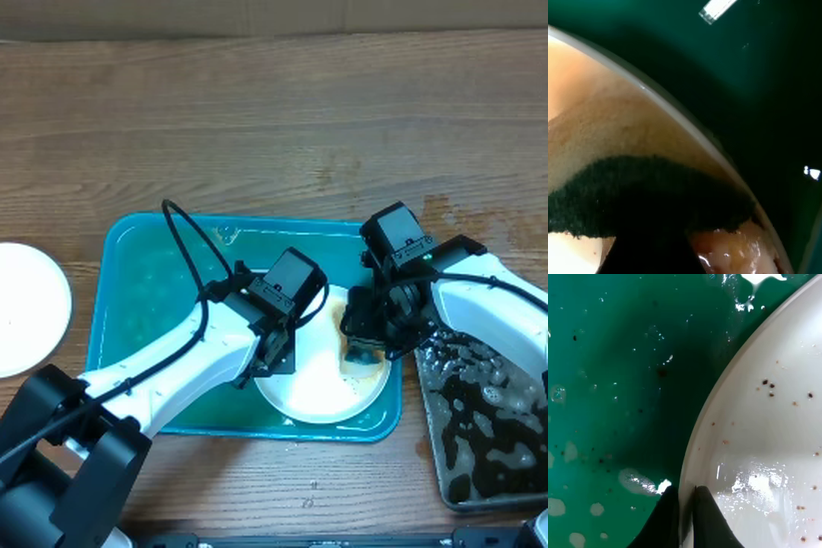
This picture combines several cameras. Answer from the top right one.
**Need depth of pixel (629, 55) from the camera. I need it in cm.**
8.6 cm

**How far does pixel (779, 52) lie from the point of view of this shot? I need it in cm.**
7.7 cm

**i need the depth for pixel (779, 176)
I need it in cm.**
9.4 cm

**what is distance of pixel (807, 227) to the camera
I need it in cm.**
10.0 cm

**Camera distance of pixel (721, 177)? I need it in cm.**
8.5 cm

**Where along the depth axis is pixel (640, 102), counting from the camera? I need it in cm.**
8.5 cm

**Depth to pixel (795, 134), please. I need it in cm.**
8.6 cm

